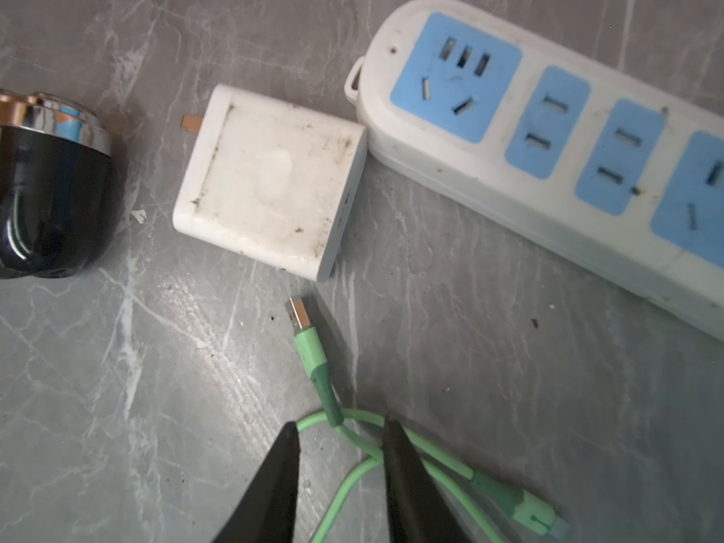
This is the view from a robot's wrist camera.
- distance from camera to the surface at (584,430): 126 millimetres
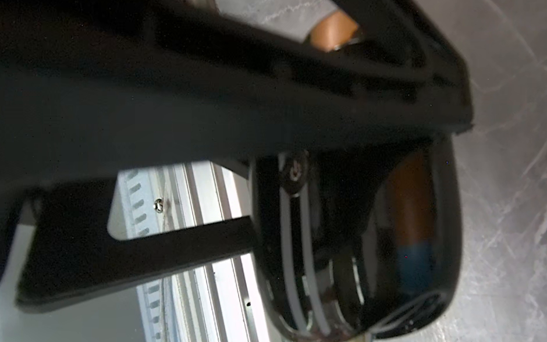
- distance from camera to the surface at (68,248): 99 millimetres
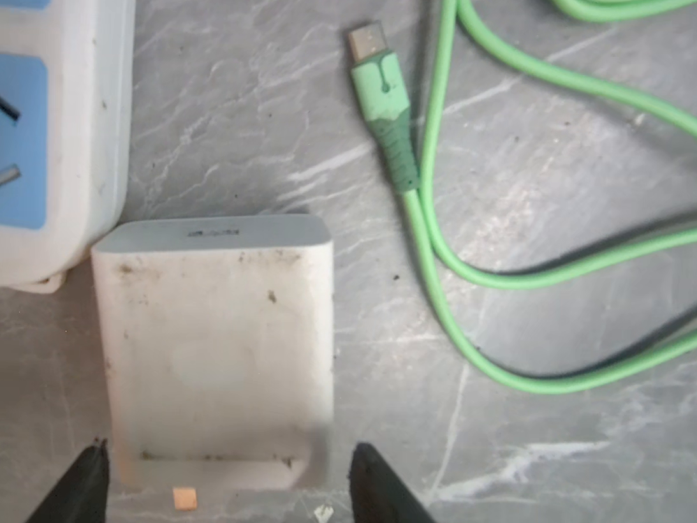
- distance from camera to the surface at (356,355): 133 millimetres
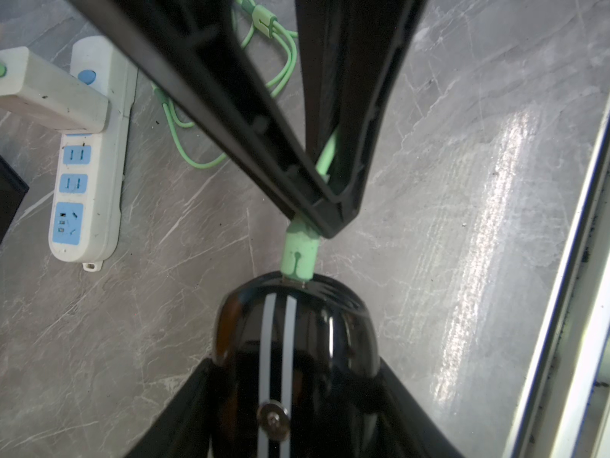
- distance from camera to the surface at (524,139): 166 millimetres
